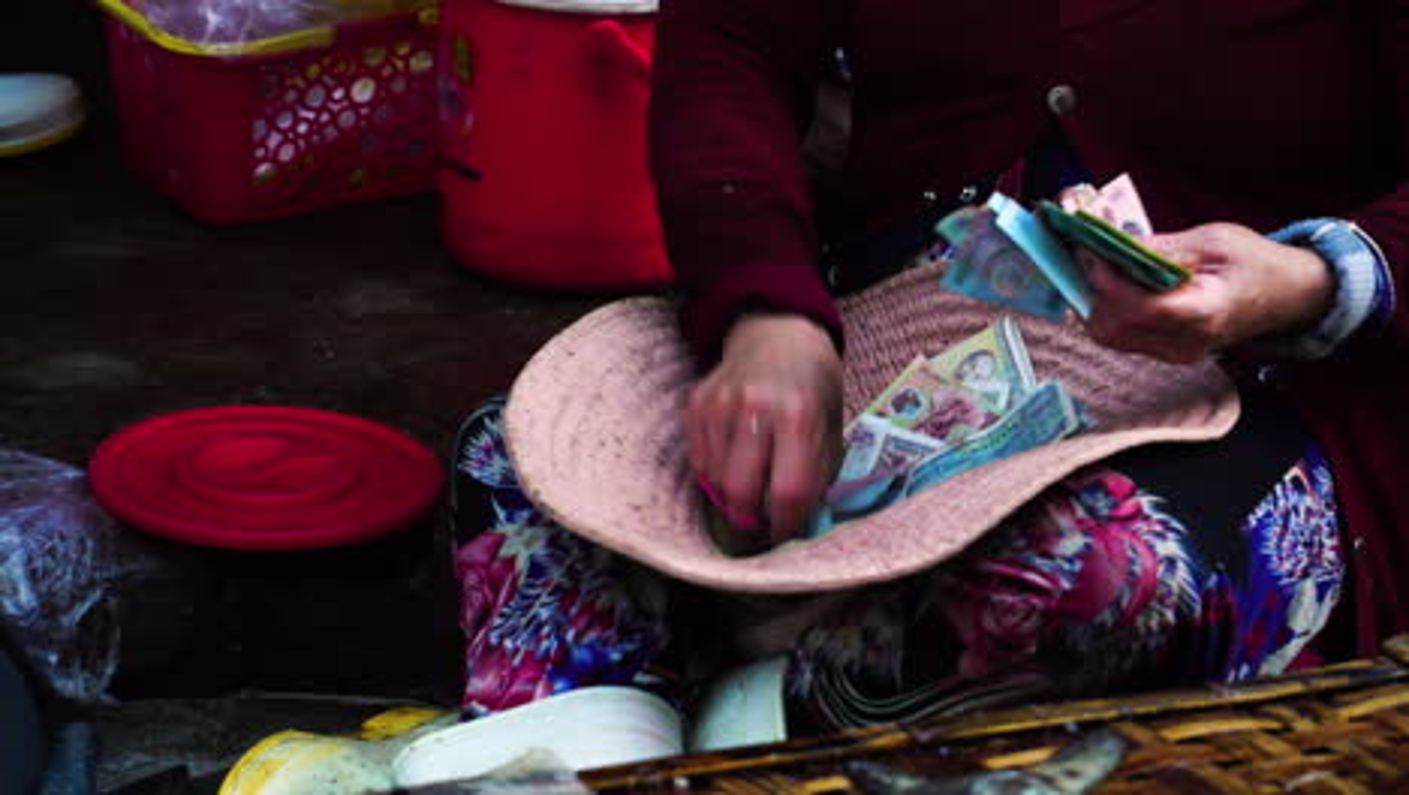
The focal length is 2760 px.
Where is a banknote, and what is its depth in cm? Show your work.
Location: (1001, 438)
Edge pixels: (886, 495), (1073, 405)
Size in the image = √((1073 - 886)² + (495 - 405)²) = 208 px
Real size ≈ 11.4 cm
Distance from the camera = focal length × real size / size in the image = 2760 × 11.4 / 208 = 151.3 cm
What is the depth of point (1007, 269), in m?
1.437
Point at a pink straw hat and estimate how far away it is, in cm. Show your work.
Location: (651, 486)
Edge pixels: (513, 456), (1235, 408)
Size in the image = √((1235 - 513)² + (456 - 408)²) = 724 px
Real size ≈ 39.8 cm
Distance from the camera = focal length × real size / size in the image = 2760 × 39.8 / 724 = 151.7 cm
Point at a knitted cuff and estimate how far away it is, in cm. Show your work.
Location: (1350, 287)
Edge pixels: (1311, 356), (1359, 227)
Size in the image = √((1359 - 1311)² + (356 - 227)²) = 138 px
Real size ≈ 7.3 cm
Distance from the camera = focal length × real size / size in the image = 2760 × 7.3 / 138 = 146.0 cm
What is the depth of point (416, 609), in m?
1.989
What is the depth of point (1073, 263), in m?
1.415
